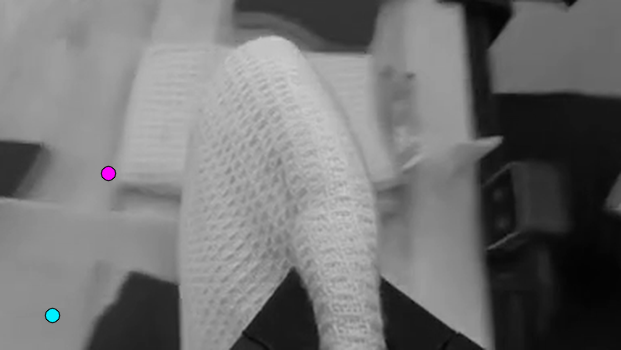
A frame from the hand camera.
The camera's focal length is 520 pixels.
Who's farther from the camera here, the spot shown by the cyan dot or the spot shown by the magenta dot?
The spot shown by the magenta dot
